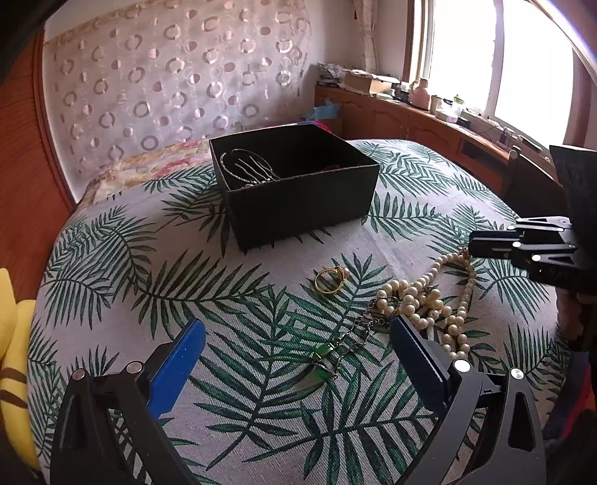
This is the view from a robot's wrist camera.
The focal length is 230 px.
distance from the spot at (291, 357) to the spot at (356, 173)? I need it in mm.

143 millimeters

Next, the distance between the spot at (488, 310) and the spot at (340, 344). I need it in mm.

138 millimeters

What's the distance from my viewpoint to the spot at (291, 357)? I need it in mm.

126 millimeters

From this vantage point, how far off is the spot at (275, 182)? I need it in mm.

148 millimeters

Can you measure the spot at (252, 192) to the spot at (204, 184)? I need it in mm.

147 millimeters

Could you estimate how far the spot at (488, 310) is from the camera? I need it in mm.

142 millimeters

